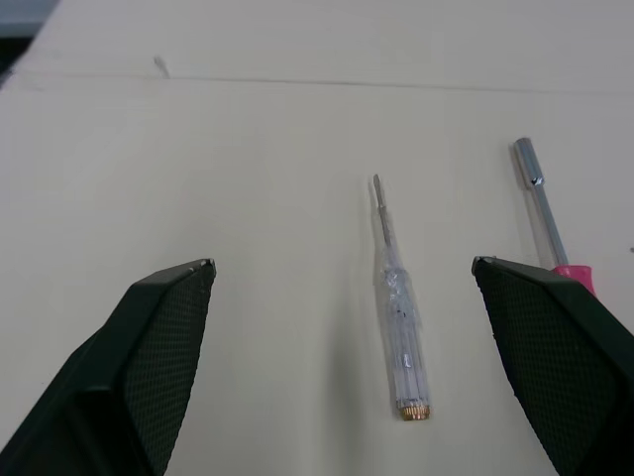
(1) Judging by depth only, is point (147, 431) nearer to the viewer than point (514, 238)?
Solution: Yes.
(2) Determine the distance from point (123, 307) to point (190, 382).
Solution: 26 mm.
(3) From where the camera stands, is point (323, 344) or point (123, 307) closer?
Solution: Point (123, 307).
